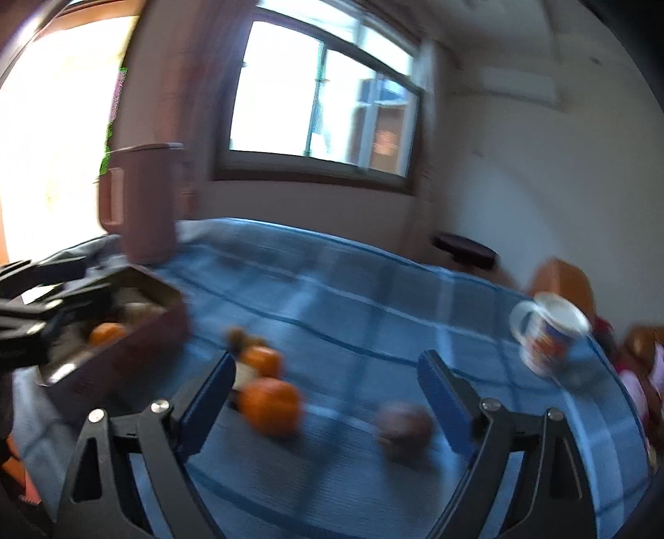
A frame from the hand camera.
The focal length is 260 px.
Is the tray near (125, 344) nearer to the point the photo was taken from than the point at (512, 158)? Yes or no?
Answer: Yes.
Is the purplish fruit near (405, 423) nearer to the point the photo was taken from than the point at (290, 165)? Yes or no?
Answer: Yes.
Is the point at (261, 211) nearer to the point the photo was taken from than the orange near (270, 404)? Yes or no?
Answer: No.
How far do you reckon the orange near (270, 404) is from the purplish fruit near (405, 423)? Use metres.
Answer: 0.09m.
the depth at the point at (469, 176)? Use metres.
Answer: 2.01m.
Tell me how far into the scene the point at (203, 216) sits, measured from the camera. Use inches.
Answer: 44in.
